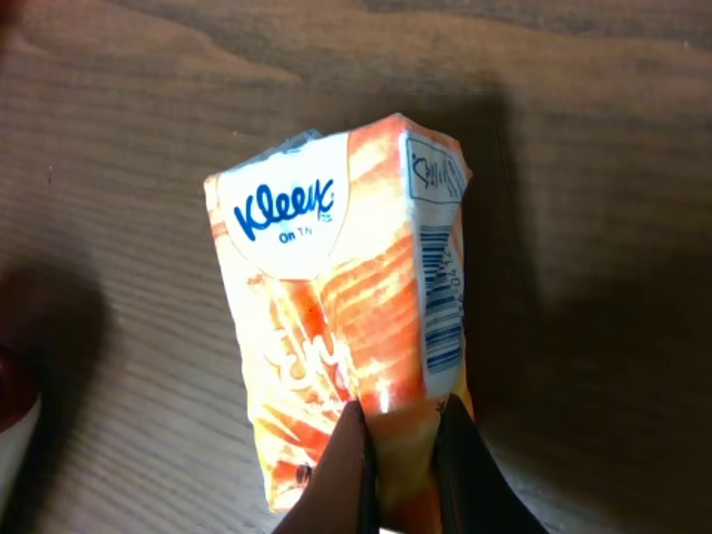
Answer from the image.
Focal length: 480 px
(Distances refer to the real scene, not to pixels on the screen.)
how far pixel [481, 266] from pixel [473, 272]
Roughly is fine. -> approximately 2 millimeters
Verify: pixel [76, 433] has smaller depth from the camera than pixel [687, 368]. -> no
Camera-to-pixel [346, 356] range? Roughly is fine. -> approximately 86 millimeters
